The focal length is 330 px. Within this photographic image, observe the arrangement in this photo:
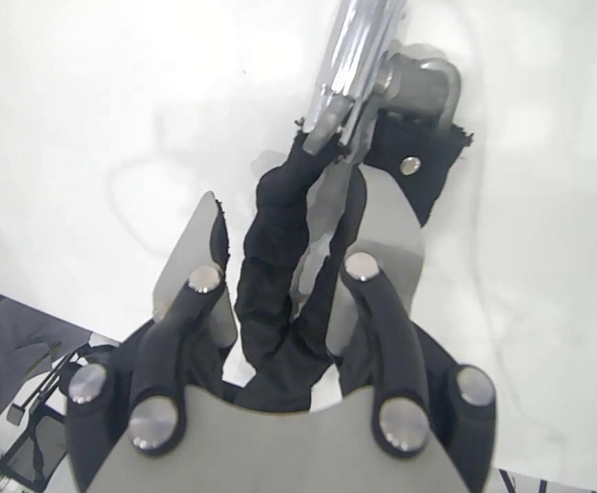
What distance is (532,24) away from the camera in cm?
9.1

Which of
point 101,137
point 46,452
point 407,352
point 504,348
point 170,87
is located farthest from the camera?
point 46,452

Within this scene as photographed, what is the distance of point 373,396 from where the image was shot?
6.6 cm

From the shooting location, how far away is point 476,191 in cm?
12.9

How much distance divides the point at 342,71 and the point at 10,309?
94.1 centimetres

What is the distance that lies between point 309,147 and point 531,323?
0.482 ft

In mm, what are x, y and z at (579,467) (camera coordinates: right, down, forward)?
(203, 161, 247)

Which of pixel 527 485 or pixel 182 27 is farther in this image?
pixel 527 485

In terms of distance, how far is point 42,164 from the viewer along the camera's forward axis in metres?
0.171

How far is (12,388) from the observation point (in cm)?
73.6

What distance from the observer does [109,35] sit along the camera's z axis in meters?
0.118

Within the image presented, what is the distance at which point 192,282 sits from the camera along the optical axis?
87mm

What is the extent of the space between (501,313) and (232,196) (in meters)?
0.143

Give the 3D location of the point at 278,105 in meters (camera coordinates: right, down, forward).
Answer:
(-0.007, -0.055, 0.123)

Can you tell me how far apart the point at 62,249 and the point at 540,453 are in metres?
0.362

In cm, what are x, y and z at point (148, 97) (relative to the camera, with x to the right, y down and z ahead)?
(-6.4, -6.4, 13.2)

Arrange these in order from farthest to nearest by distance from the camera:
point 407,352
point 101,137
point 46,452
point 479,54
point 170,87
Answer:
1. point 46,452
2. point 101,137
3. point 170,87
4. point 479,54
5. point 407,352

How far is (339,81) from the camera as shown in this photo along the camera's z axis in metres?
0.089

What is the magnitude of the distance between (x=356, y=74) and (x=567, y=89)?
72mm

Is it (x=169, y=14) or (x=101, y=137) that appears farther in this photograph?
(x=101, y=137)

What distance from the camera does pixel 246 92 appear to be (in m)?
0.123

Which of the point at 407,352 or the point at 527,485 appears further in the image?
the point at 527,485

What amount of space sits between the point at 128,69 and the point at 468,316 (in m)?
0.197
